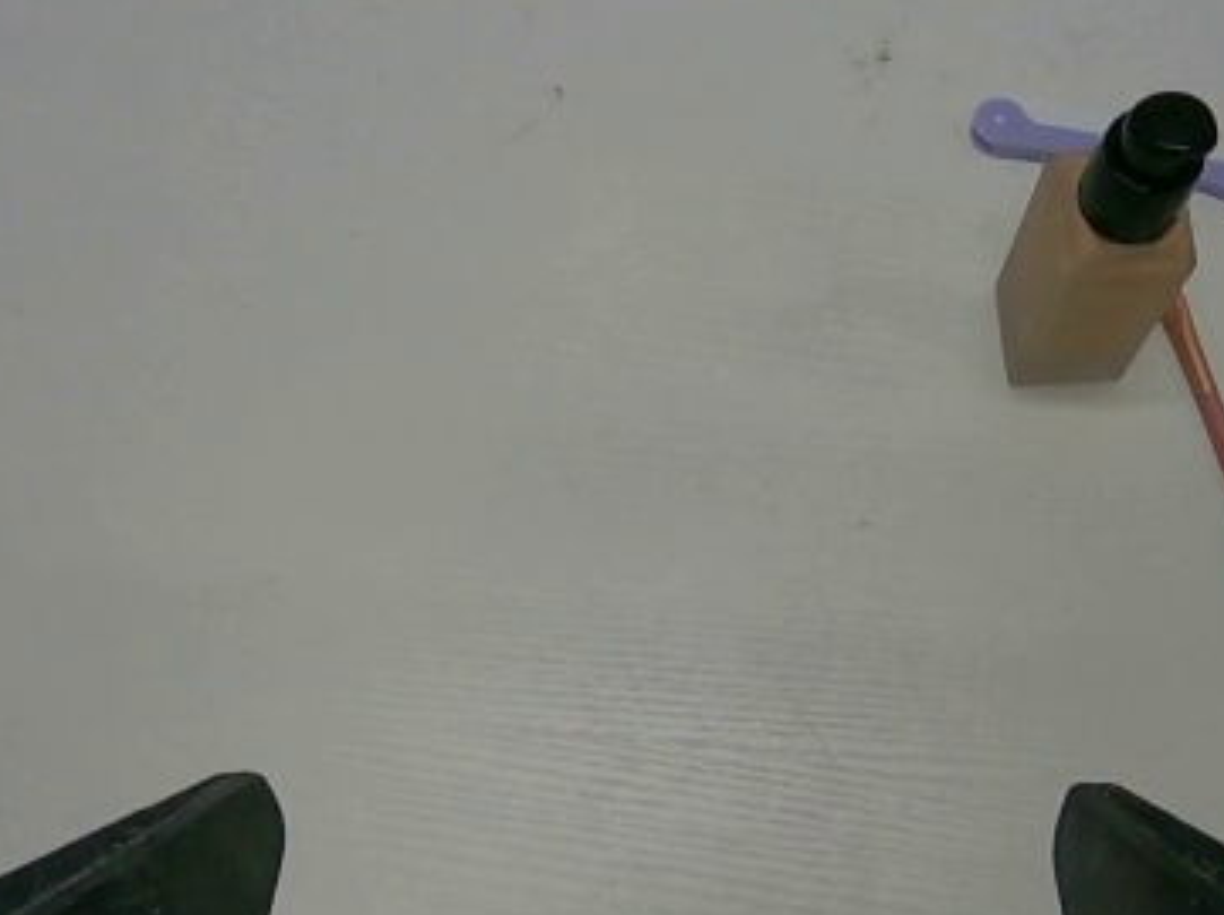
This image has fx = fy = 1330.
> For a two-finger grasp, how wide is the bottle near (1103, 259)?
around 0.041 meters
> Depth of the bottle near (1103, 259) from the viewer?
around 0.295 meters
